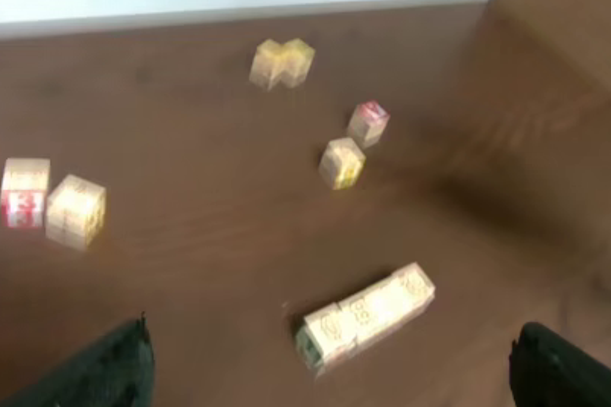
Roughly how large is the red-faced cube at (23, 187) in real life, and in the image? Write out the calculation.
Real size ≈ 5.2 cm
Edges: (21, 226), (26, 158)
Size in pixels = √((26 - 21)² + (226 - 158)²) = 68 px
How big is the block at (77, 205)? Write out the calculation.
Real size ≈ 5.1 cm
Edges: (63, 244), (86, 181)
Size in pixels = √((86 - 63)² + (244 - 181)²) = 67 px
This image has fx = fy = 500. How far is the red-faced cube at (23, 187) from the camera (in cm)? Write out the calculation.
Distance from the camera = focal length × real size / size in pixels = 500 × 5.2 / 68 = 38.2 cm
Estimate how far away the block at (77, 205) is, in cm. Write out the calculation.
Distance from the camera = focal length × real size / size in pixels = 500 × 5.1 / 67 = 38.1 cm
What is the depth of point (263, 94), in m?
0.58
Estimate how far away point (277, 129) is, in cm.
54.3
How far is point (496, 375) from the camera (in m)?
0.42
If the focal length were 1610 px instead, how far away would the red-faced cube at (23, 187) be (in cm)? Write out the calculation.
Distance from the camera = focal length × real size / size in pixels = 1610 × 5.2 / 68 = 123.1 cm
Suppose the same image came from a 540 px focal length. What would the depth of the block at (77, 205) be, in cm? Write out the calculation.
Distance from the camera = focal length × real size / size in pixels = 540 × 5.1 / 67 = 41.1 cm
